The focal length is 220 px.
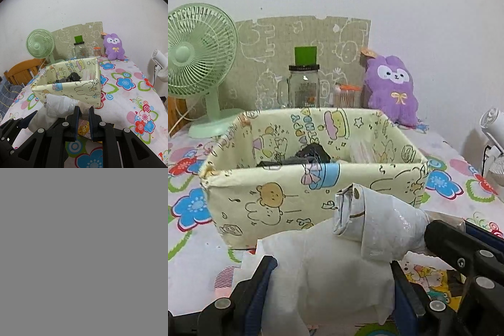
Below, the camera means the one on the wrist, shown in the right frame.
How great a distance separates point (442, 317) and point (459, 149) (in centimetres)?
89.0

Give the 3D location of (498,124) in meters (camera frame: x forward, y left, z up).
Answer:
(0.568, -0.520, 0.165)

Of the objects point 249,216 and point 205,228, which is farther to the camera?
point 205,228

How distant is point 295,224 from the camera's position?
18.7 cm

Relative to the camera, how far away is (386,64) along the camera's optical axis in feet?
1.873

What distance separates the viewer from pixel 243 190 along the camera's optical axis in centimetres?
15.8

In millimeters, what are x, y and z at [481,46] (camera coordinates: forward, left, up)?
(590, -520, 466)

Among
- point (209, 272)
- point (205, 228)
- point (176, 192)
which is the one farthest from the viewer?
point (176, 192)

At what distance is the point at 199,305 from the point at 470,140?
0.964m

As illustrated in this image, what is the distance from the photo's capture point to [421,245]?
0.361 feet

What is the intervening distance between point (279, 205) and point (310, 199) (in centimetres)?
2.6

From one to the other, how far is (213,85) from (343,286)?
47.5 centimetres

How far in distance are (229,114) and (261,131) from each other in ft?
1.067

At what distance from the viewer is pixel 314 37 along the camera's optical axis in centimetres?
55.5

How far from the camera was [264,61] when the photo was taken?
0.567 metres

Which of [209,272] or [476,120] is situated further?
[476,120]

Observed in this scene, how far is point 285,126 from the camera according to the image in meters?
0.291

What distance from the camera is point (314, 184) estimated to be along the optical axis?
167mm

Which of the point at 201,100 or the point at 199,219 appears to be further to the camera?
the point at 201,100

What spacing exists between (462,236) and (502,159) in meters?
0.748

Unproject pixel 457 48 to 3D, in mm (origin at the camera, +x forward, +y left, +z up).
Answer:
(596, -408, 426)

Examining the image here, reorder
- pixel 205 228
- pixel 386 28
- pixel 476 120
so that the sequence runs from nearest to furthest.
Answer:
1. pixel 205 228
2. pixel 386 28
3. pixel 476 120

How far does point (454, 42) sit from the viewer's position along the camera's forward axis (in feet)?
1.917
